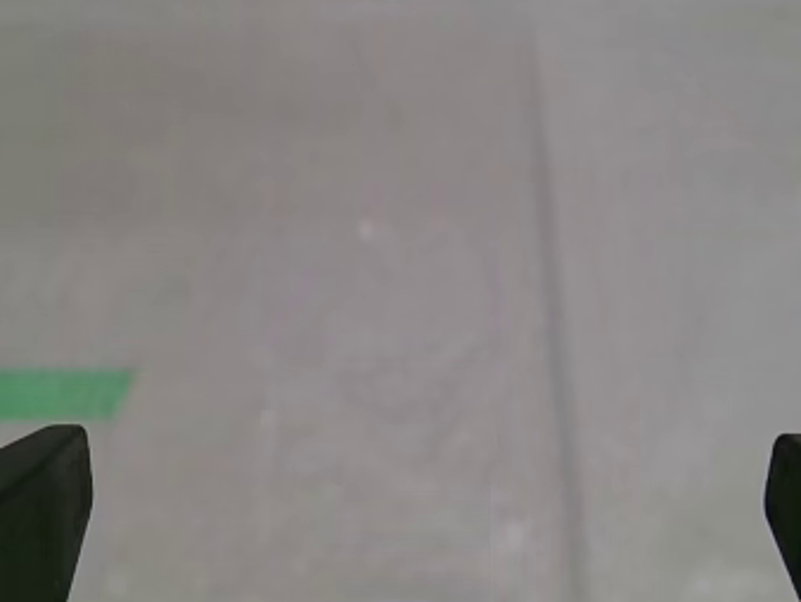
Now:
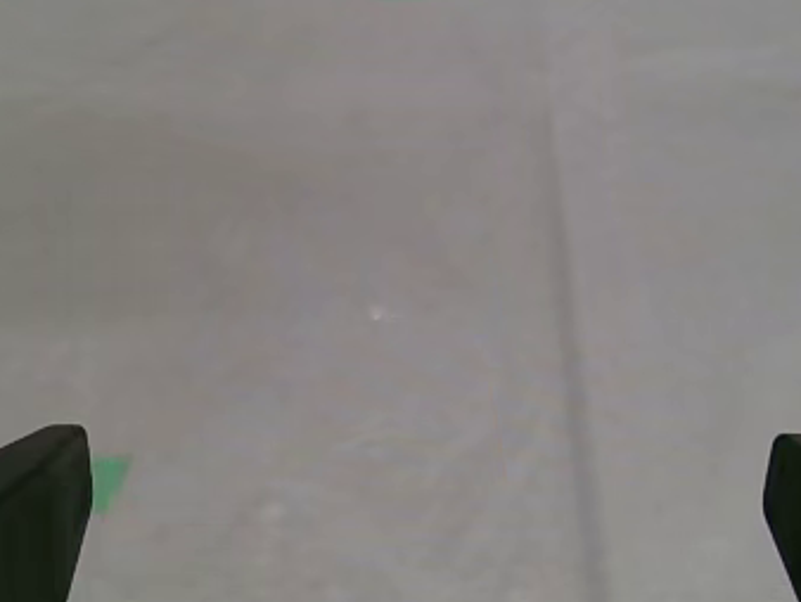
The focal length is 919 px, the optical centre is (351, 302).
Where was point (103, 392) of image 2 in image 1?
[107, 308]
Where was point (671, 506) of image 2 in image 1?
[643, 410]
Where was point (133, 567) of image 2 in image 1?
[140, 470]
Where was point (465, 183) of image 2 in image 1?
[451, 105]
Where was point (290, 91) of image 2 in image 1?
[281, 14]
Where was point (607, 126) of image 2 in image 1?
[590, 47]
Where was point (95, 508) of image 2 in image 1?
[103, 416]
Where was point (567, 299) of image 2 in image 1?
[548, 217]
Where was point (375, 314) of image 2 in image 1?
[365, 231]
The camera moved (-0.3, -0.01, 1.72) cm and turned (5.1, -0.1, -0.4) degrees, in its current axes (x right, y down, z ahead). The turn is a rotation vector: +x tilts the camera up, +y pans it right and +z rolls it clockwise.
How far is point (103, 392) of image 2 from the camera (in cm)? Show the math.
Same point in image 1: (107, 308)
Lens distortion: small
Corrected for the turn = (107, 308) rotated by (-5.1, 0.1, 0.4) degrees = (107, 388)
Parallax in x = 107 − 103 = 4 px, too small to triangulate
Estimated depth ≈ 32.8 cm
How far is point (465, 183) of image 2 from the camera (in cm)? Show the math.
Same point in image 1: (451, 105)
Lens distortion: small
Corrected for the turn = (451, 105) rotated by (-5.1, 0.1, 0.4) degrees = (452, 190)
Parallax in x = 452 − 465 = -13 px
Pixels from centre = 452 − 351 = 101 px
Depth = (focal length × move right − pixels from centre × move ahead) ÷ parallax = (919 × (-0.3) − 101 × 1.72) ÷ (-13) = (-275.7 − 173.72) ÷ (-13) = -449.42 ÷ (-13) = 34.6 cm
